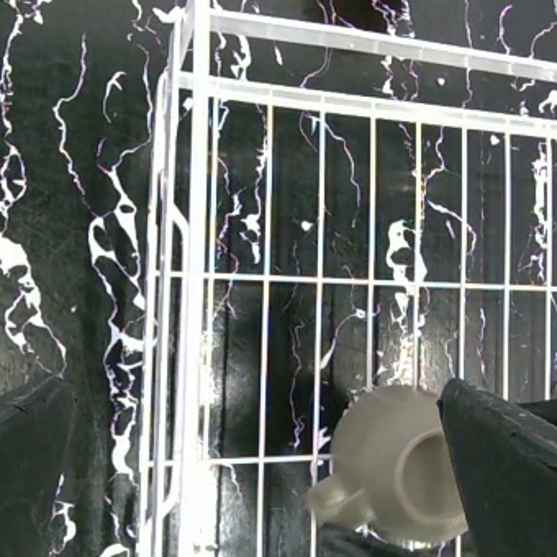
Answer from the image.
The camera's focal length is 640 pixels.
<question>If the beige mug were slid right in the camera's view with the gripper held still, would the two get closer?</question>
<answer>no</answer>
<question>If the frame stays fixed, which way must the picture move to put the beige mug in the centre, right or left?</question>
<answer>left</answer>
